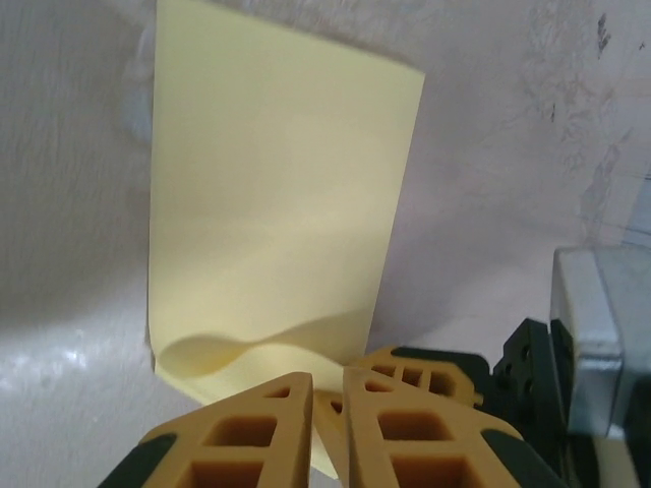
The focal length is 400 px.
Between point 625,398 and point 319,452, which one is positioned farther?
point 319,452

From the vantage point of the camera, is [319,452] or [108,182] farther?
[319,452]

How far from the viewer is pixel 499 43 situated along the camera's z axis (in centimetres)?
18.6

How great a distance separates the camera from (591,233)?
409 millimetres

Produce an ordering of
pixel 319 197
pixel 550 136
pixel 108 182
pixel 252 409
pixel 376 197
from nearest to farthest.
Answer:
pixel 252 409 → pixel 108 182 → pixel 319 197 → pixel 376 197 → pixel 550 136

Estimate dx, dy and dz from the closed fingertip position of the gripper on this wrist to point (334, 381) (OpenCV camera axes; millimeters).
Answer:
(4, 22, 66)

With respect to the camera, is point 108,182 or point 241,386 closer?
point 108,182

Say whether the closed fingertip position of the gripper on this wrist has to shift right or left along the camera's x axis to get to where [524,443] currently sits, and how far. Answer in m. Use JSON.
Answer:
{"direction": "right", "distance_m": 0.030}

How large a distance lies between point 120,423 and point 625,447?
13.6cm

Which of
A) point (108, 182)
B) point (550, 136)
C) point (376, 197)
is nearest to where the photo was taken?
point (108, 182)

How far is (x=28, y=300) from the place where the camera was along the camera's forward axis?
0.090m

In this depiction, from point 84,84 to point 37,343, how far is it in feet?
0.200

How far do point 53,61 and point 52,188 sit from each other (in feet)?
0.086

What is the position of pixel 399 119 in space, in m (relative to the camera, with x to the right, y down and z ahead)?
(0.030, -0.048, 0.155)

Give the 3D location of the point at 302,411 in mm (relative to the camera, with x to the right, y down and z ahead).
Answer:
(-3, 32, 73)

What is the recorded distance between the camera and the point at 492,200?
231 millimetres

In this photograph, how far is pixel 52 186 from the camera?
8.6cm

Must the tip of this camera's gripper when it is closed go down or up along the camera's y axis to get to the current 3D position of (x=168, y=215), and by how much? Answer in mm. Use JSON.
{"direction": "up", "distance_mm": 41}

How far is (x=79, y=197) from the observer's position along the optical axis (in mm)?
90

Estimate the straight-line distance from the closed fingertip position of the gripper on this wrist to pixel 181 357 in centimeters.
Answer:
5.1

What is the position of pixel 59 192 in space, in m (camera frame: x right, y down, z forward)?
(-0.058, -0.011, 0.087)

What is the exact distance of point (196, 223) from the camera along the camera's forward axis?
11.2 centimetres

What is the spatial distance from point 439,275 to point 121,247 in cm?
16.4

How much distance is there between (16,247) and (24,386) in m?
0.035

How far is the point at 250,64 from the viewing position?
10.8 centimetres

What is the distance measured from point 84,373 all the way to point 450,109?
0.168 m

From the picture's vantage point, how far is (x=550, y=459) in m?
0.128
